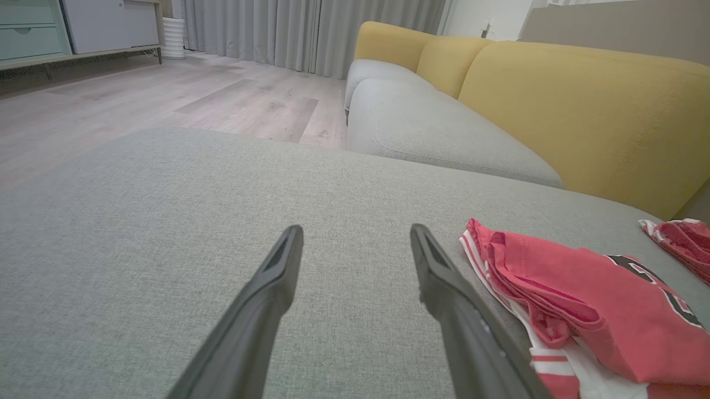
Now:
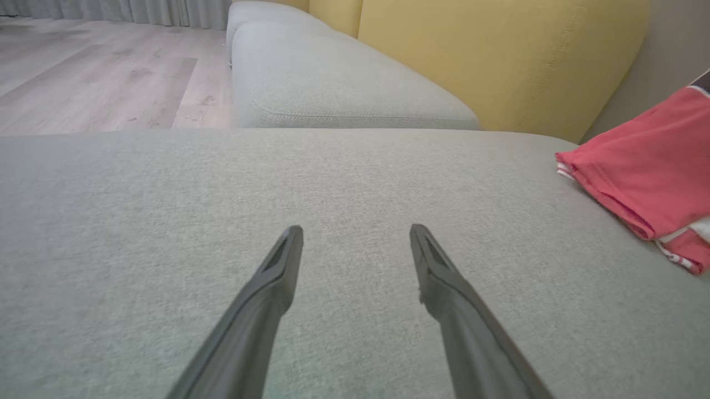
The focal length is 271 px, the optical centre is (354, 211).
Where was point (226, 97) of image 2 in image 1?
[337, 133]
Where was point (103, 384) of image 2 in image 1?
[339, 244]
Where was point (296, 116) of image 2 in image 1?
[406, 154]
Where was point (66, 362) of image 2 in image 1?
[322, 233]
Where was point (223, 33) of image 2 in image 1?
[341, 82]
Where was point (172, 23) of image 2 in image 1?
[302, 69]
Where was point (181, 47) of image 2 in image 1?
[307, 89]
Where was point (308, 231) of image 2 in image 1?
[426, 213]
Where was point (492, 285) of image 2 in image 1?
hidden
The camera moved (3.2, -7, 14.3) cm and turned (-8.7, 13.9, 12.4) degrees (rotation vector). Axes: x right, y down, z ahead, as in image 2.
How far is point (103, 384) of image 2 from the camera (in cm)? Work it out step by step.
Same point in image 1: (339, 244)
Lens distortion: too large to triangulate
Depth by eye ≈ 10.6 cm
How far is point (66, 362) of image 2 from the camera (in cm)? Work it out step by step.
Same point in image 1: (322, 233)
Lens distortion: too large to triangulate
Depth by eye ≈ 10.9 cm
